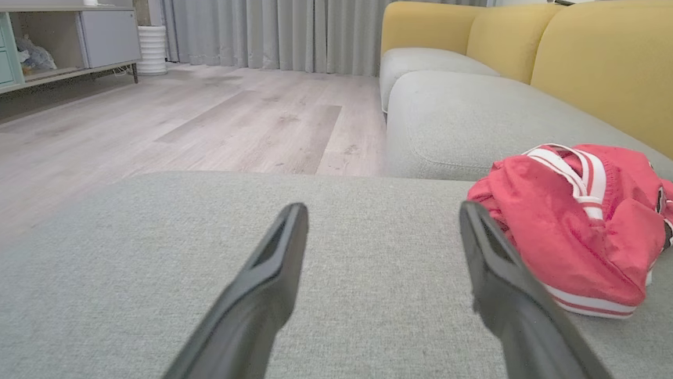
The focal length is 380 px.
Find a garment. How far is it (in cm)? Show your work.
Pixel: (591, 214)
Endpoints: (517, 155), (650, 271)
Size in pixels = sqrt((650 - 517)^2 + (271 - 155)^2) = 176 px
Actual size ≈ 12.1 cm
Distance from the camera = focal length * actual size / size in pixels = 380 * 12.1 / 176 = 26.1 cm
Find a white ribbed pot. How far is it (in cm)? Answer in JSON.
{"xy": [152, 66], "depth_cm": 288.8}
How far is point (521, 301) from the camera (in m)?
0.074
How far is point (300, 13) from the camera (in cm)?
346.2
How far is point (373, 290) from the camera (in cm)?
26.8
